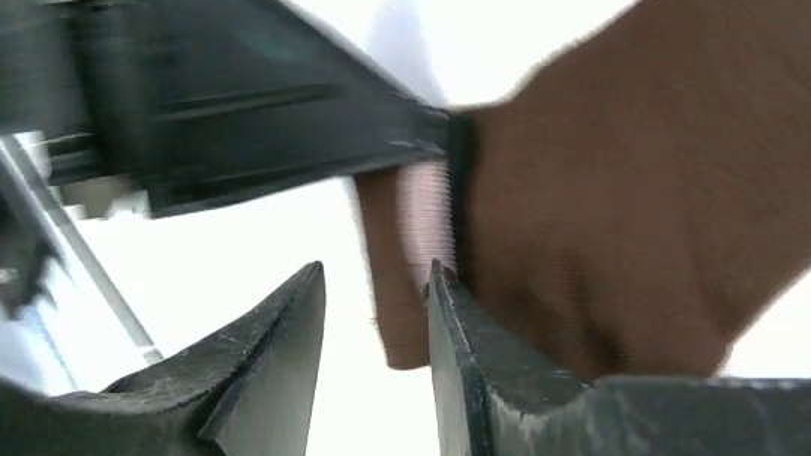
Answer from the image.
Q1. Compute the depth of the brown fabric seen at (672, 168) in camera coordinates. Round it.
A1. Approx. 15 centimetres.

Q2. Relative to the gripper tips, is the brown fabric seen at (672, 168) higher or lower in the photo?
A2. Higher.

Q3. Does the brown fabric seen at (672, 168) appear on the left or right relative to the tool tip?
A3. Right.

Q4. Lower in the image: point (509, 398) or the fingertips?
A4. Point (509, 398).

